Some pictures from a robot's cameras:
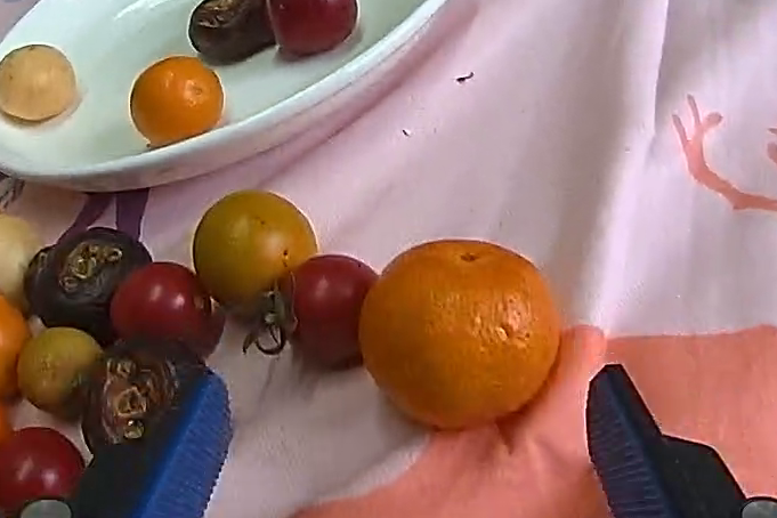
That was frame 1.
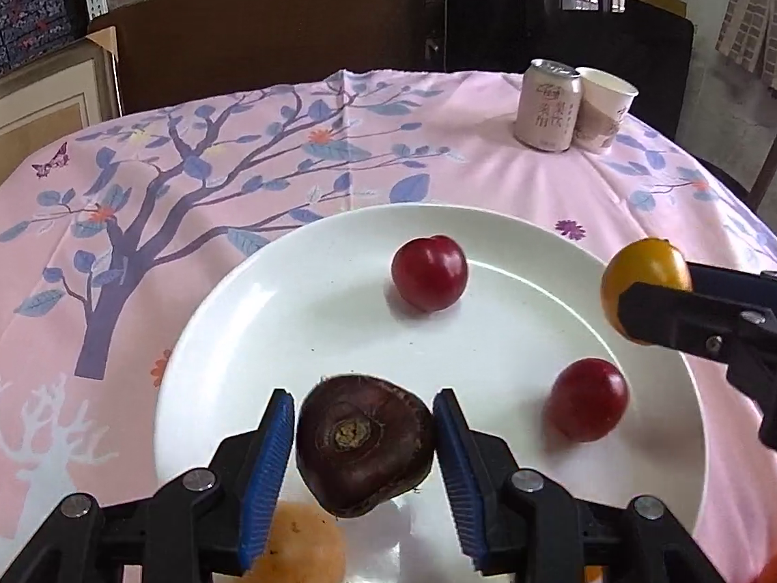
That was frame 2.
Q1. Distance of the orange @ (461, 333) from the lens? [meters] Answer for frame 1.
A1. 0.151 m or so.

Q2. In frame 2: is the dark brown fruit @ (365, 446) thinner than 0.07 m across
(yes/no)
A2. yes

